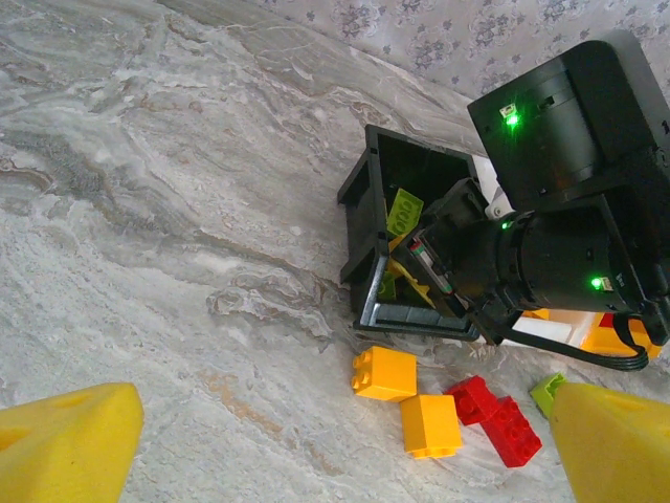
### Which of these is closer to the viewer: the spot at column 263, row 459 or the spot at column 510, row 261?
spot at column 510, row 261

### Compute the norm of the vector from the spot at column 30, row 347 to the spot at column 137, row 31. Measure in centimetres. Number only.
34.5

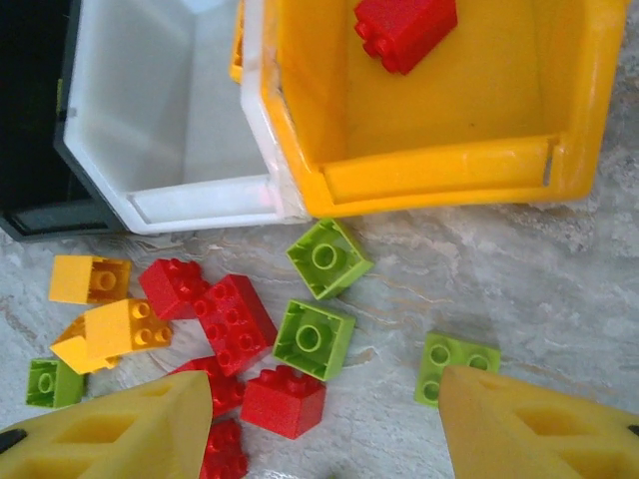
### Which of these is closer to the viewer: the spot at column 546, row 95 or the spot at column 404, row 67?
spot at column 546, row 95

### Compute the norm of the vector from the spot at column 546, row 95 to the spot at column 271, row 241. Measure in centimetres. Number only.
16.0

